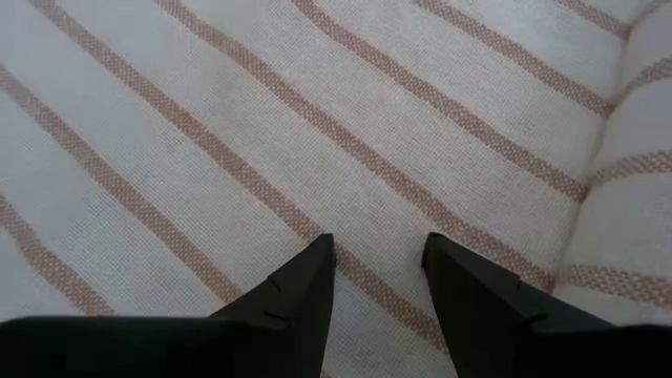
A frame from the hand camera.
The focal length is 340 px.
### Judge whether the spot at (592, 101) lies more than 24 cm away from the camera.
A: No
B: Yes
A: No

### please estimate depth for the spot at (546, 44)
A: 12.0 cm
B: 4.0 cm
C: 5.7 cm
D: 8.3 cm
A: 12.0 cm

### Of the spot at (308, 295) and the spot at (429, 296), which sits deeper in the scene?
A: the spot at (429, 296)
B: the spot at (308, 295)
A: the spot at (429, 296)

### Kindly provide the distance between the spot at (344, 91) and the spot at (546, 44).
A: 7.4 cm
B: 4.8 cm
A: 7.4 cm

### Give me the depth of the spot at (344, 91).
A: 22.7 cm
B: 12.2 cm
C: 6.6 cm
B: 12.2 cm

